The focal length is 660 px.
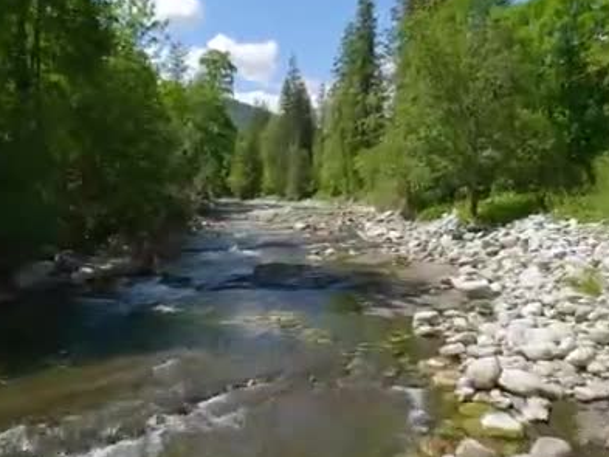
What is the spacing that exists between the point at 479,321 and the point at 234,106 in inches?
1669

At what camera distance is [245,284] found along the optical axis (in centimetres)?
1361

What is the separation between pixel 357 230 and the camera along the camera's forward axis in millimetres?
24967

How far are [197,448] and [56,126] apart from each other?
34.2ft

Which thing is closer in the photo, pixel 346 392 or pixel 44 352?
pixel 346 392

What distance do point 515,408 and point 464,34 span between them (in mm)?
15443

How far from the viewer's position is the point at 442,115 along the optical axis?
62.8ft

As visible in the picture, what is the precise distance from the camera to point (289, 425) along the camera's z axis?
6194 mm

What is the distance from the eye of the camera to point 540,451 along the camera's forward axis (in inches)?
208

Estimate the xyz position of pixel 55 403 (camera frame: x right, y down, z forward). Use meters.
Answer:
(-2.50, 1.76, 6.47)

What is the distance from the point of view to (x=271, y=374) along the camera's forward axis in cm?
763

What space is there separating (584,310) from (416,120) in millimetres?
11697

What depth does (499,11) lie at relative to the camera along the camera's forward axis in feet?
77.9

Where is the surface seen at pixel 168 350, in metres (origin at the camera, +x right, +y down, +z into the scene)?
(-1.76, 1.58, 8.42)

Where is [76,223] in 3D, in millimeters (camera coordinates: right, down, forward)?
(-5606, -113, 15860)

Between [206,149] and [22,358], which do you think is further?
[206,149]

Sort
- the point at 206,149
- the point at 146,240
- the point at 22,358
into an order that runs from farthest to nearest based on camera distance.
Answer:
the point at 206,149
the point at 146,240
the point at 22,358

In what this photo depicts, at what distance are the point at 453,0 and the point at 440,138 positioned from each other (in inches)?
278

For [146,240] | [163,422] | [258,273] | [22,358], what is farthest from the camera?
[146,240]

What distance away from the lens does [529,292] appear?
1074cm

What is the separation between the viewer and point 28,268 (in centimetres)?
1308

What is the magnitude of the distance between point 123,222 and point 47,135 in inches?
192
